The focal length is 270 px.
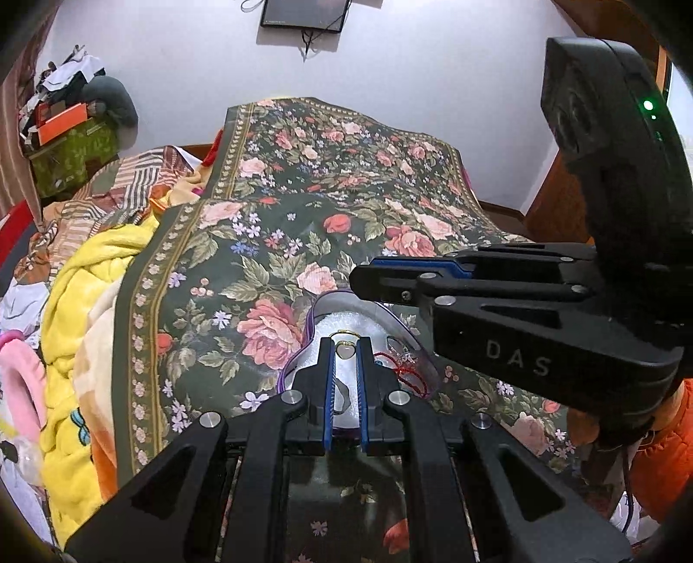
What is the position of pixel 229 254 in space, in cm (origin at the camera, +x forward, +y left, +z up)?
(22.3, 10.6, 2.2)

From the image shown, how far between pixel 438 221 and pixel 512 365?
12.01 inches

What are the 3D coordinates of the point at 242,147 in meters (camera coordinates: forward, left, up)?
(0.476, 0.220, 0.276)

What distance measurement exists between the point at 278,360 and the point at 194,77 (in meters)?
1.533

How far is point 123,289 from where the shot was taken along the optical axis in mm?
179

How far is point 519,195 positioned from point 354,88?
172.9 cm

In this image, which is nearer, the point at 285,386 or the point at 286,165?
the point at 285,386

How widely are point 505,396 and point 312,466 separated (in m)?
0.175

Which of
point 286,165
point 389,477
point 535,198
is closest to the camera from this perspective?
point 389,477

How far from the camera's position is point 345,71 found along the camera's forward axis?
110.5cm

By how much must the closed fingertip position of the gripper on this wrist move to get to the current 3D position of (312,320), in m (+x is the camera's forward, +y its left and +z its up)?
(0.036, 0.022, 0.009)

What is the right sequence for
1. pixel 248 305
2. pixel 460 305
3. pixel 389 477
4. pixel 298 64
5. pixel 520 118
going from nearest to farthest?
pixel 460 305 < pixel 389 477 < pixel 248 305 < pixel 298 64 < pixel 520 118

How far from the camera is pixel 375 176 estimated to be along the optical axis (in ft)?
1.693

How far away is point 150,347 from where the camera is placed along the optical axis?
159 millimetres

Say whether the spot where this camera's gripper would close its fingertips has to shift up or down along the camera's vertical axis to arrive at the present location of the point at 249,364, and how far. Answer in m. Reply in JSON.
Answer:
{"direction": "down", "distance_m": 0.023}

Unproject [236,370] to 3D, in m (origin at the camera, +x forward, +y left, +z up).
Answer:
(0.161, 0.075, -0.062)

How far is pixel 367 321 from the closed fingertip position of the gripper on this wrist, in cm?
6.2

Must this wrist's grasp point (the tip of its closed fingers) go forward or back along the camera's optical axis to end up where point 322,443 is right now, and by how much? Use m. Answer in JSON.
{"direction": "back", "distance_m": 0.065}

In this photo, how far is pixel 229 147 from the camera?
478mm

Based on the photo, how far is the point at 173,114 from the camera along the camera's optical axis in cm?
102.2

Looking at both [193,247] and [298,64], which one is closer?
[193,247]

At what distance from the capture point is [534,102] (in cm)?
128.5

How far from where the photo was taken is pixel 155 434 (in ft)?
0.425

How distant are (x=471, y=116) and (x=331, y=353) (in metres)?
1.879

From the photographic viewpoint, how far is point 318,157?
1.902 feet

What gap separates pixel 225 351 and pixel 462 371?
188 millimetres
